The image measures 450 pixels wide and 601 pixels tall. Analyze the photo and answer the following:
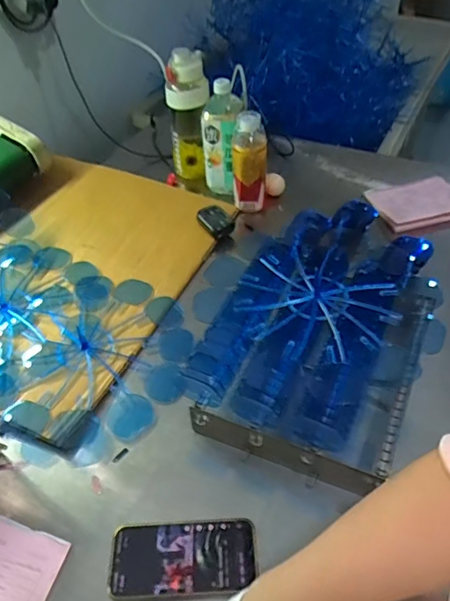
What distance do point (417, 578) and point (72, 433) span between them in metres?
0.46

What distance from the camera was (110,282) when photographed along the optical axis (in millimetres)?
855

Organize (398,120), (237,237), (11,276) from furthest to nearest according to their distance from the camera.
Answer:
1. (398,120)
2. (237,237)
3. (11,276)

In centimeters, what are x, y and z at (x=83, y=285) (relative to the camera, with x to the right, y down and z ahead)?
(-23.9, -2.5, 84.3)

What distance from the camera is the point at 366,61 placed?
1.49m

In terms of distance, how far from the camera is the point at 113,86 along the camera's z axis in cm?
133.8

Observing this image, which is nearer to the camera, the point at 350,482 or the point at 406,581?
the point at 406,581

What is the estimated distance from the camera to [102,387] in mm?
702

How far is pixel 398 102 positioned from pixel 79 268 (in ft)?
3.80

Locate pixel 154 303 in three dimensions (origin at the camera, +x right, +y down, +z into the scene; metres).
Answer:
(-0.117, 0.005, 0.825)

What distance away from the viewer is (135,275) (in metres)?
0.87

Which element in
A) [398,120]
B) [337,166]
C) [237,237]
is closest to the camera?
[237,237]

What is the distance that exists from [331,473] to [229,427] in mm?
130

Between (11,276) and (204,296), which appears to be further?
(11,276)

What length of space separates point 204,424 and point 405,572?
1.076 feet

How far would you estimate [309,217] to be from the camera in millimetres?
927

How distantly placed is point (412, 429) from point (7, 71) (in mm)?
1080

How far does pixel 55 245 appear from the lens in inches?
35.87

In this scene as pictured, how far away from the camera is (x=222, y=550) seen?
546 millimetres

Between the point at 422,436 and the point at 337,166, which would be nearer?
the point at 422,436

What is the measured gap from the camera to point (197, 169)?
1.07 m

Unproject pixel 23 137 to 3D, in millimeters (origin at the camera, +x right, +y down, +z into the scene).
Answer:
(-401, -323, 985)

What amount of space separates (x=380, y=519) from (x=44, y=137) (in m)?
1.22
